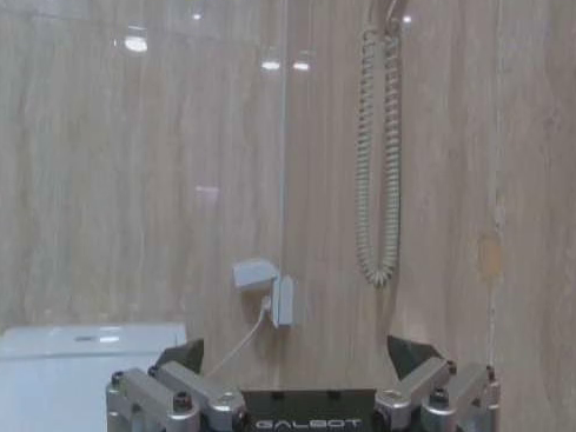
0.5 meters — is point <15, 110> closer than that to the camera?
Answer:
No.
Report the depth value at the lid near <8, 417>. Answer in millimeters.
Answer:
Approximately 641 millimeters.
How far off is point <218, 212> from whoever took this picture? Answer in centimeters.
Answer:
Approximately 106.0 centimeters.
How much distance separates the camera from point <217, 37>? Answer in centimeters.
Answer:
About 109.3 centimeters.
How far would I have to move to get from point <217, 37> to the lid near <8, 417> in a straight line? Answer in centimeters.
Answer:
~83.8 centimeters
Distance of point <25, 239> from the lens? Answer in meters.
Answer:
About 0.947 meters from the camera.
